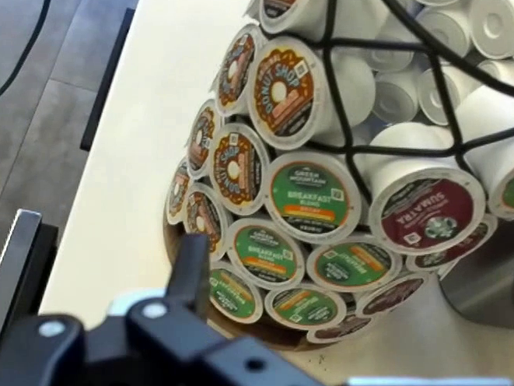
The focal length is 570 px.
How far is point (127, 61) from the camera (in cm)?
51.3
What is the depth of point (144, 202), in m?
0.446
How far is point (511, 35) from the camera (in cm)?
29.8
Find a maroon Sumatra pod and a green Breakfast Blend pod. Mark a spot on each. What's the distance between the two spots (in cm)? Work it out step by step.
Maroon Sumatra pod: at (428, 216), depth ≈ 25.1 cm
Green Breakfast Blend pod: at (313, 198), depth ≈ 27.5 cm
Gap in the image plane ≈ 4.9 cm
Depth gap = 27.5 - 25.1 = 2.4 cm
Straight-line distance = sqrt(gap in the image plane^2 + depth gap^2) = sqrt(4.9^2 + 2.4^2) = 5.5 cm
